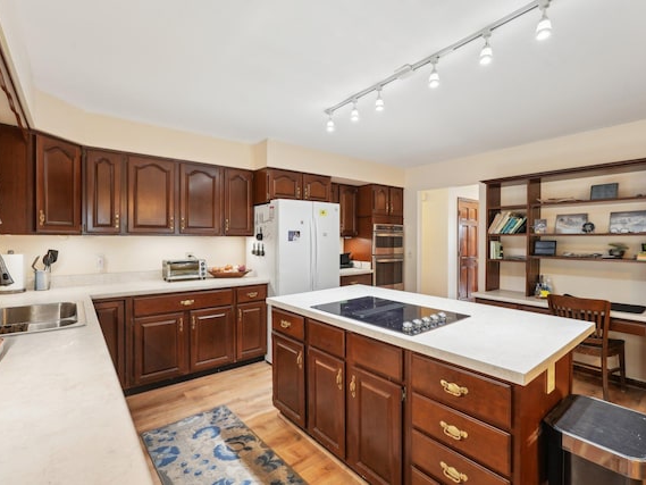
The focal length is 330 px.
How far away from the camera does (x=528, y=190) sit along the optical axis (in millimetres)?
3697

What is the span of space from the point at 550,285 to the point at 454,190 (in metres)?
2.54

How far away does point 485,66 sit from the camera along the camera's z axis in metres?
2.15

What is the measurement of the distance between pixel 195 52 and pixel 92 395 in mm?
1916

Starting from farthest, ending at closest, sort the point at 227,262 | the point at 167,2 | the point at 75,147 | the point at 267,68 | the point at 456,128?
the point at 227,262, the point at 456,128, the point at 75,147, the point at 267,68, the point at 167,2

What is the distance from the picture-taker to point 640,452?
1187mm

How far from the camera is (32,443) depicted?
0.75 meters

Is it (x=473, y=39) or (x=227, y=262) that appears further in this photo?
(x=227, y=262)

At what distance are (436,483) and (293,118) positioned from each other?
285cm

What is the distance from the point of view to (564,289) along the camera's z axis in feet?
11.9

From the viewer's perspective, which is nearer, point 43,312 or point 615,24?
point 615,24

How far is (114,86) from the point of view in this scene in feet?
8.08

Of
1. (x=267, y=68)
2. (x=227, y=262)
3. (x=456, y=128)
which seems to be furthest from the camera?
(x=227, y=262)

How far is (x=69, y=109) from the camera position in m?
2.79

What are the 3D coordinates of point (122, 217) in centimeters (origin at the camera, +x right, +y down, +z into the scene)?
(-189, -23, 311)

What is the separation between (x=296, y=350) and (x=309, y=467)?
2.24 ft

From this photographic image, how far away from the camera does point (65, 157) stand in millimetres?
2749

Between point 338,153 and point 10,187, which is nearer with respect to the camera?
point 10,187

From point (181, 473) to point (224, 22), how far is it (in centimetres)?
255

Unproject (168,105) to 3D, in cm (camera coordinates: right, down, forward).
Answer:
(-131, -116, 280)

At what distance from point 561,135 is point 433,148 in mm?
1307

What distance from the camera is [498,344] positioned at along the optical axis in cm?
145

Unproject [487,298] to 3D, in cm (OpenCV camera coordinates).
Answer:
(182, 62, 366)
